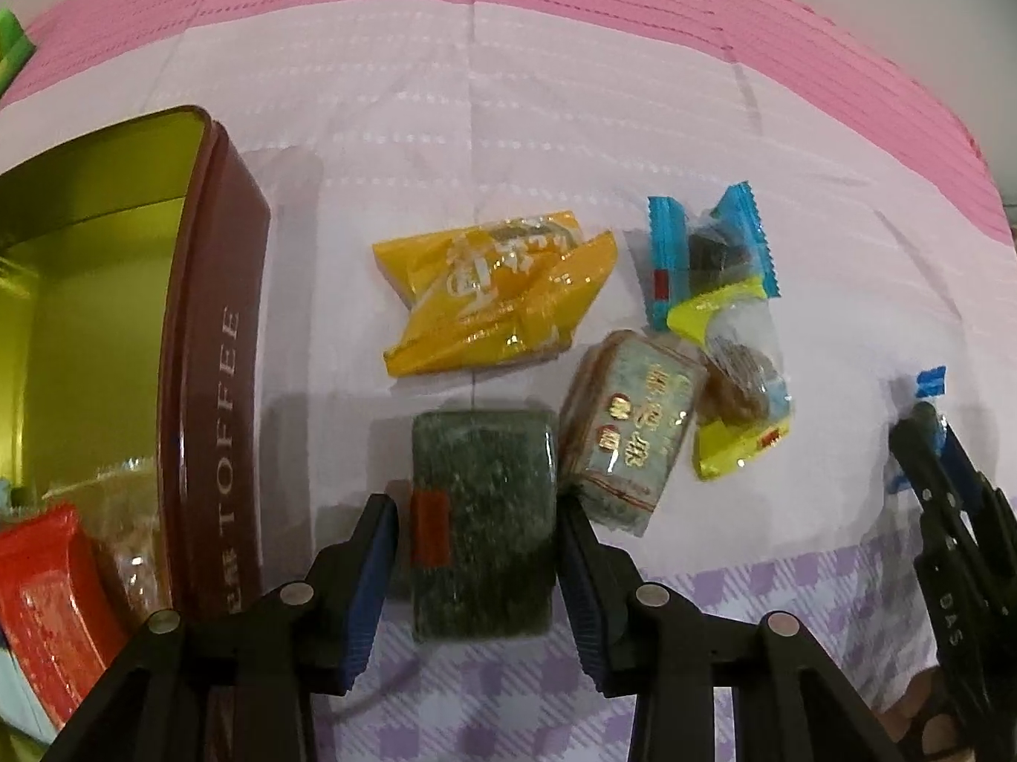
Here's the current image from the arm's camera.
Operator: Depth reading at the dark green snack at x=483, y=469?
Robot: 0.109 m
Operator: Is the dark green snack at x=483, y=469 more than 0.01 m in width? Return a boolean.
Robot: true
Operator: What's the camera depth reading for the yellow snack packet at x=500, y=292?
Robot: 0.104 m
